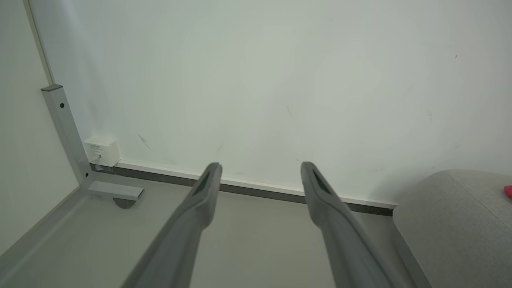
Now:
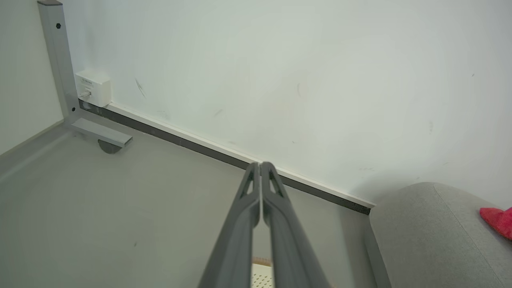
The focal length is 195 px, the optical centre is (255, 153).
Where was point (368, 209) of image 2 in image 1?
[390, 210]
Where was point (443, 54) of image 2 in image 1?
[419, 45]
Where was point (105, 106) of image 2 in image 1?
[116, 164]
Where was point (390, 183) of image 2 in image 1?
[406, 178]
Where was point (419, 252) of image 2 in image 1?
[452, 247]
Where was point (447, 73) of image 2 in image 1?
[428, 61]
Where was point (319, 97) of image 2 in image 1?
[310, 112]
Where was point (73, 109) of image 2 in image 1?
[86, 174]
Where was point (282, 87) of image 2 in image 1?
[273, 112]
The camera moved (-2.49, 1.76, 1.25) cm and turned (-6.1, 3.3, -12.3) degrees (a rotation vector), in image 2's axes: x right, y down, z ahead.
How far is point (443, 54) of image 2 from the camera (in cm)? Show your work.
In image 1: (419, 45)
Lens distortion: too large to triangulate
Depth by eye ≈ 46.5 cm
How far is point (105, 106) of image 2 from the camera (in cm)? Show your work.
In image 1: (116, 164)
Lens distortion: small
Without the rotation = (116, 164) rotated by (6.1, -3.3, 12.3) degrees = (100, 111)
Parallax in x = 100 − 105 = -5 px, too small to triangulate
Depth by eye ≈ 67.1 cm
